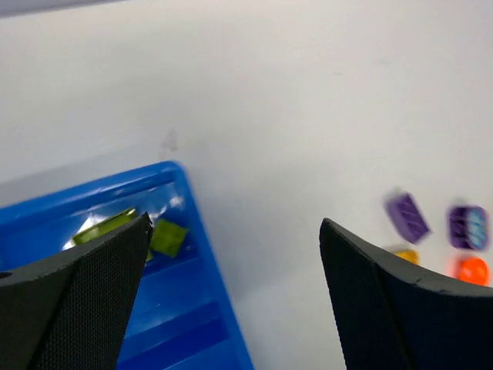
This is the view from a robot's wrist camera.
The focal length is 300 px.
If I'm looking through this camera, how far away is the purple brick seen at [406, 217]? Roughly 39.6 cm
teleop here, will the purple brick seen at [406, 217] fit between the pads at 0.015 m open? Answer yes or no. No
